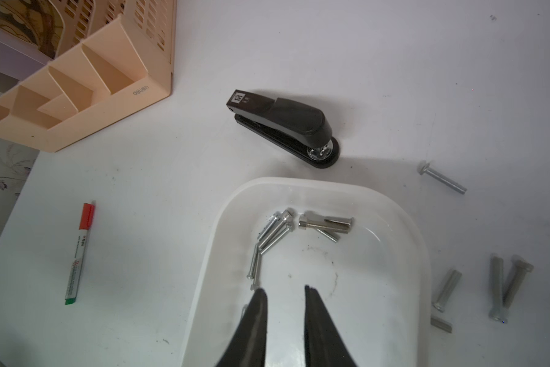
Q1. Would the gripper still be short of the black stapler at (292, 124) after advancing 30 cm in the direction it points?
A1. No.

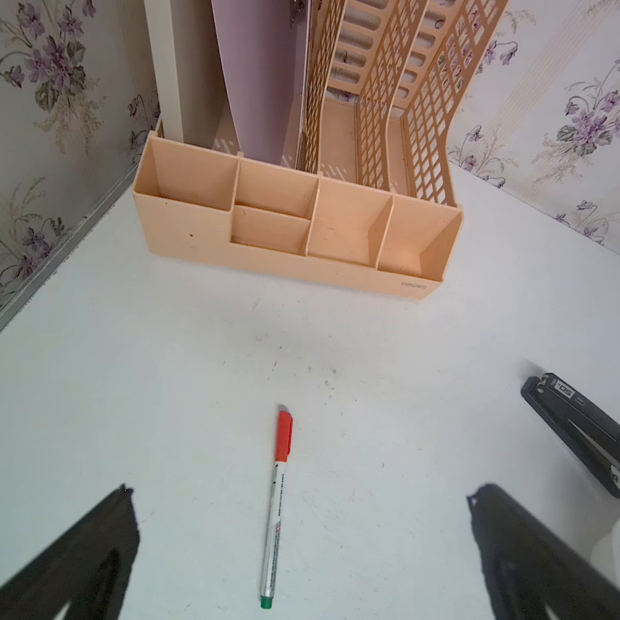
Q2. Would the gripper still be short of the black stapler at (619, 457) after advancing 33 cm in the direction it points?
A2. No.

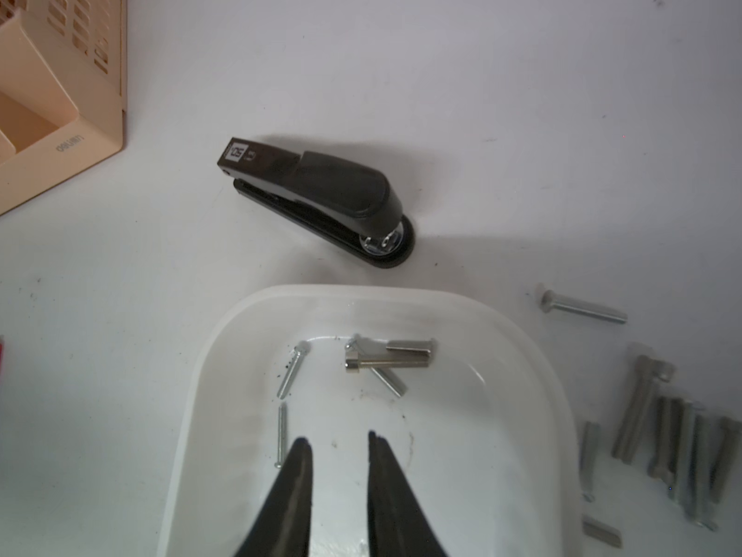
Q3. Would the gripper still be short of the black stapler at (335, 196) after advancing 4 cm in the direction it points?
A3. Yes.

